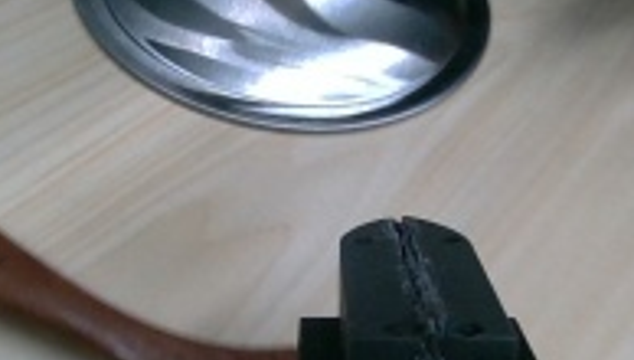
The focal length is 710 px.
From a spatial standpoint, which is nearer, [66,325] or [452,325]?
[452,325]

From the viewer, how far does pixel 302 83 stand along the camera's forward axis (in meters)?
0.226

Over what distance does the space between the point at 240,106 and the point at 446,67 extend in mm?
73

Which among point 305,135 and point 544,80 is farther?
point 544,80

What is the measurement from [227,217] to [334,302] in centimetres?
3.8

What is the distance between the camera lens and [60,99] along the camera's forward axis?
0.212 metres

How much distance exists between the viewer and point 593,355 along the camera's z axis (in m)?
0.186

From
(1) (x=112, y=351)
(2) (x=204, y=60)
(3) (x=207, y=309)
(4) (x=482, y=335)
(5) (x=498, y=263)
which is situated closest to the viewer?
(4) (x=482, y=335)

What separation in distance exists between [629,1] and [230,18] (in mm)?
166

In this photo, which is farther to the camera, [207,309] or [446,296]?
[207,309]

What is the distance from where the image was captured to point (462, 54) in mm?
249

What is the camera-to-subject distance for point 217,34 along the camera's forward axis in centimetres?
23.1

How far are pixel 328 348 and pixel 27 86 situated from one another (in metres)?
0.160

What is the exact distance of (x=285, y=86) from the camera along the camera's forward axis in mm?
223

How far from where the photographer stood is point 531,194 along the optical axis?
218 millimetres

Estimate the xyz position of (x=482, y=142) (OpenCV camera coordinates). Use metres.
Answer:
(0.053, -0.012, 0.228)

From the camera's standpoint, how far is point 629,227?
0.708ft

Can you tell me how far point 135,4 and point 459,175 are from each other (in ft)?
0.384

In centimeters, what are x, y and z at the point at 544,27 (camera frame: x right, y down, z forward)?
(8.6, -5.7, 27.1)

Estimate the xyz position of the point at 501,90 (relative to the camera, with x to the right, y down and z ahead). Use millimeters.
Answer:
(64, -31, 246)

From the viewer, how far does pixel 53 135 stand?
20.4cm

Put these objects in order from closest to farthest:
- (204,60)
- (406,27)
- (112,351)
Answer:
(112,351)
(204,60)
(406,27)

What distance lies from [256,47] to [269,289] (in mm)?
85
